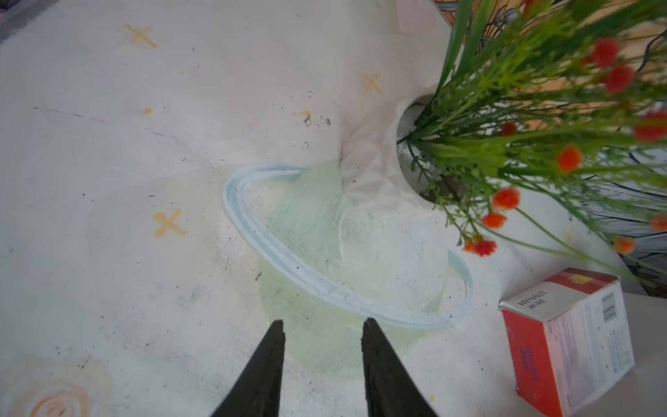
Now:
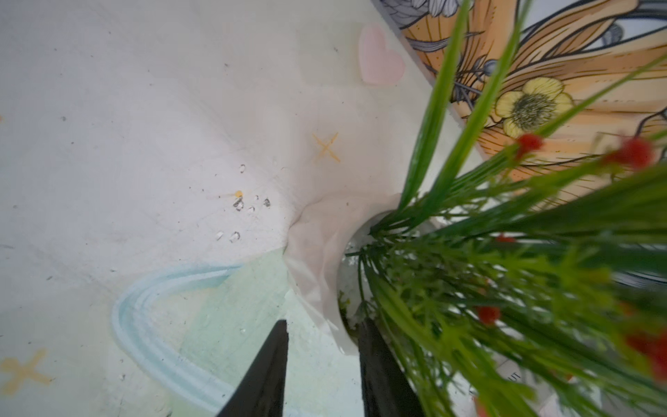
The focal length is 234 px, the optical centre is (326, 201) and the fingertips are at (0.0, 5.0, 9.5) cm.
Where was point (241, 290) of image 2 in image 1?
[310, 187]
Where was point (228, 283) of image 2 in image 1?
[300, 180]
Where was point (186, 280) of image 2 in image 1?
[271, 174]
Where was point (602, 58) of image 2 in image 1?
out of view
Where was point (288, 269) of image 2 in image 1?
[343, 177]
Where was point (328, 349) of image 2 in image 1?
[376, 245]
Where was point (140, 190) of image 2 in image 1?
[240, 104]
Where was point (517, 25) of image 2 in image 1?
out of view
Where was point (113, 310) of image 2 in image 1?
[223, 189]
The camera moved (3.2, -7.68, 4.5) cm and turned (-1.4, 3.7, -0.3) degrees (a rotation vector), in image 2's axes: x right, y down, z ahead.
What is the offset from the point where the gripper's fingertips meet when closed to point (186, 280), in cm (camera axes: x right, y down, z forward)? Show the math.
In image 1: (271, 174)
Lens distortion: small
Corrected for the turn = (271, 174) rotated by (1.4, -3.7, 0.3) degrees = (255, 167)
Parallax in y = 167 - 280 = -113 px
Pixels from centre = 167 - 201 = -34 px
Depth = (focal length × move down - pixels from centre × move ahead) / parallax = (234 × (-7.68) - (-34) × 4.5) / (-113) = (-1797.12 - (-153)) / (-113) = -1644.12 / (-113) = 14.5 cm
Right of the camera ≈ -8.7 cm
Down from the camera ≈ 4.6 cm
From the fingertips = (right, down, depth) - fingertips = (-8.7, 4.6, 14.5) - (0.0, 5.0, 9.5) = (-8.7, -0.4, 5.0) cm
Between the fingers? no
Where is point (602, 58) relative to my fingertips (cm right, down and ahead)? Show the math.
In image 1: out of view, so can't triangulate
Estimated depth ≈ 17.0 cm
Right of the camera ≈ 20.1 cm
Down from the camera ≈ -9.7 cm
From the fingertips = (right, down, depth) - fingertips = (20.1, -9.7, 17.0) - (0.0, 5.0, 9.5) = (20.1, -14.7, 7.5) cm
Between the fingers? no
